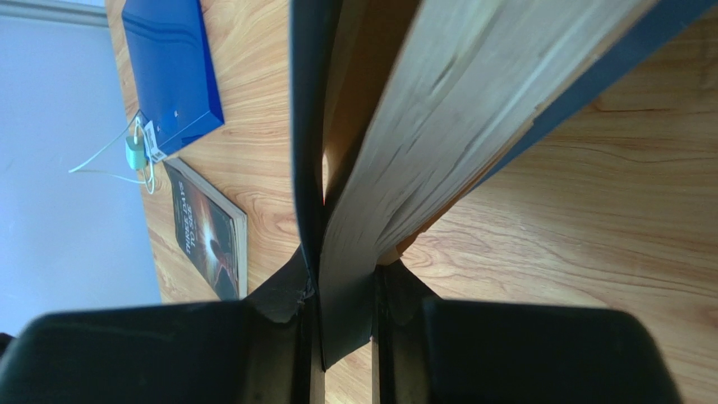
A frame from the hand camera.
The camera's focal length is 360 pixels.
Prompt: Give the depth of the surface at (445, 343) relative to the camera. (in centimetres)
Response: The camera is 3.3 centimetres from the surface at (445, 343).

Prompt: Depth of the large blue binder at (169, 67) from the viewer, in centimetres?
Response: Looks like 44.5 centimetres.

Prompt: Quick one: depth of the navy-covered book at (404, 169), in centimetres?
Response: Roughly 8.8 centimetres from the viewpoint.

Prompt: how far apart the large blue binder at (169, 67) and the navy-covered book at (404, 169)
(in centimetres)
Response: About 45.9 centimetres, straight-line.

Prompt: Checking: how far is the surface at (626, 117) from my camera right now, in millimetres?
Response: Depth: 126 millimetres.

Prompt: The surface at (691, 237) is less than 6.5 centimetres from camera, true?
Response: No

